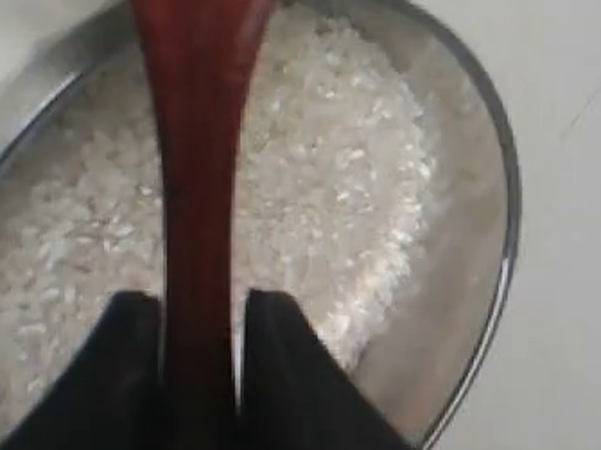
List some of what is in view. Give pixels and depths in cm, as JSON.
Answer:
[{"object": "dark red-brown wooden spoon", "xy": [196, 33], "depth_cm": 8.9}]

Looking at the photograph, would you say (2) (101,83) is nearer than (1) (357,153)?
Yes

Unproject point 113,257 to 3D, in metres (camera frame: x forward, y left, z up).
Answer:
(0.183, 0.039, -0.007)

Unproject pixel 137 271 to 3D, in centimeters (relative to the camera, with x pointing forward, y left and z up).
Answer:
(19.0, 3.5, -1.0)

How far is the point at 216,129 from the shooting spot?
0.093 metres

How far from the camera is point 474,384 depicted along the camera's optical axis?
1.117ft

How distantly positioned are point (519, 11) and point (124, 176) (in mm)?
154

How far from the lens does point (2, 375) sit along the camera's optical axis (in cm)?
17.3

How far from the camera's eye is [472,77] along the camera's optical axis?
18.5 centimetres

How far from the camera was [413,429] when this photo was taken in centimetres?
22.3

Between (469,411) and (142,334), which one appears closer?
(142,334)

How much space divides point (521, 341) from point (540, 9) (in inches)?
5.02

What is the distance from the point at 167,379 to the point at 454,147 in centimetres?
12.2

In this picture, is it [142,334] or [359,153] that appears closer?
[142,334]

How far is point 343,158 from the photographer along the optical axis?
0.203 meters

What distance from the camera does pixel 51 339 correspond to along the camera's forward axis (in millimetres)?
178

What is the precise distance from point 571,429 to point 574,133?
13.7cm

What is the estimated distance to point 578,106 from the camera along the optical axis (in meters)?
0.310
